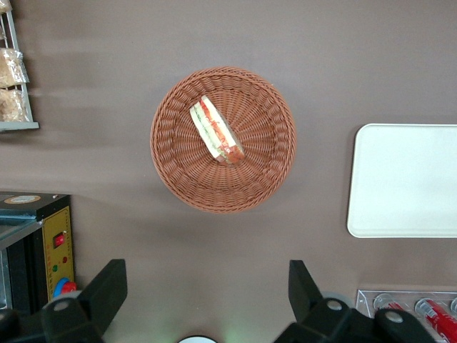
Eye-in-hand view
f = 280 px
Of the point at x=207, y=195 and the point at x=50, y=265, the point at x=207, y=195 is lower.
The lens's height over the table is 615 millimetres.
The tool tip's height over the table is 464 millimetres.
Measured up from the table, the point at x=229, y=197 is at 28 millimetres.
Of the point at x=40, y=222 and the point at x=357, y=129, the point at x=40, y=222 is higher.
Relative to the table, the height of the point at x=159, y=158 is 49 millimetres.
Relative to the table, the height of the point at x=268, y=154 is 16 millimetres.
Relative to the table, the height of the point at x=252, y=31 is 0 millimetres.
